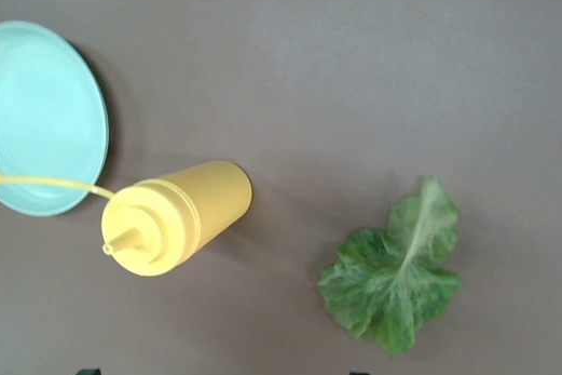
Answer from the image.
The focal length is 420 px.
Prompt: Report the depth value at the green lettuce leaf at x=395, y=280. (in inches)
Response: ~15in

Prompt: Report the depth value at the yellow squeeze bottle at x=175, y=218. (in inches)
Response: ~10in

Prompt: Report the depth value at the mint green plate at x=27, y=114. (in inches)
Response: ~18in

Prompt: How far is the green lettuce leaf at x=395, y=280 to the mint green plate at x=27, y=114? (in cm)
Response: ~43cm

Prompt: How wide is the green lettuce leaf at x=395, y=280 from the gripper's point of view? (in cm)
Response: ~11cm

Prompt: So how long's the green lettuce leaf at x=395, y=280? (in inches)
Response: ~6in

